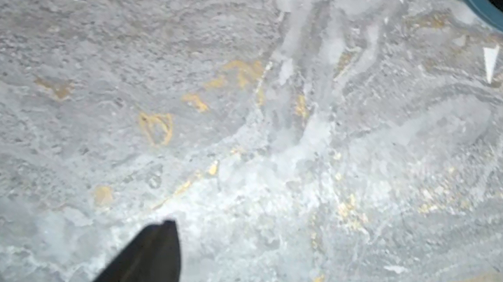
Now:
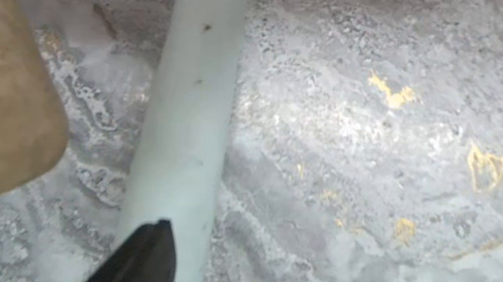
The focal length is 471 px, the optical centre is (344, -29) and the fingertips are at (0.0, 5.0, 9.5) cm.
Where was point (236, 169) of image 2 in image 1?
out of view
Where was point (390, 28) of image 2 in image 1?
[39, 39]
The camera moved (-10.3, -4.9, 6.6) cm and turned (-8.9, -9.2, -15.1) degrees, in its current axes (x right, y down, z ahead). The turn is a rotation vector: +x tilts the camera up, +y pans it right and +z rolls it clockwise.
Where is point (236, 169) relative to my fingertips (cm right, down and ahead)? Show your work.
Match in image 1: out of view, so can't triangulate
Estimated depth ~ 14.4 cm
Right of the camera ~ -3.3 cm
Down from the camera ~ 5.7 cm
From the fingertips = (right, down, depth) - fingertips = (-3.3, 5.7, 14.4) - (0.0, 5.0, 9.5) = (-3.3, 0.7, 4.9) cm
Between the fingers? no
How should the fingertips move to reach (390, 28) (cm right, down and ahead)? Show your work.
Match in image 1: (39, 39)
Lens distortion: small
Without the rotation = (39, 39) rotated by (8.9, 9.2, 15.1) degrees = (139, -102)
Shift in x = 139 - 390 = -251 px
Pixels from centre = 139 - 344 = -205 px
Depth = (focal length * move right - pixels from centre * move ahead) / shift = (471 * (-10.3) - (-205) * 6.6) / (-251) = (-4851.3 - (-1353)) / (-251) = -3498.3 / (-251) = 13.9 cm
Right of the camera = (x - centre x) * depth / focal length = (390 - 344) * 13.9 / 471 = 1.4 cm
Down from the camera = (y - centre y) * depth / focal length = (28 - (-29)) * 13.9 / 471 = 1.7 cm
From the fingertips = (right, down, depth) - fingertips = (1.4, 1.7, 13.9) - (0.0, 5.0, 9.5) = (1.4, -3.3, 4.4) cm
Between the fingers? no
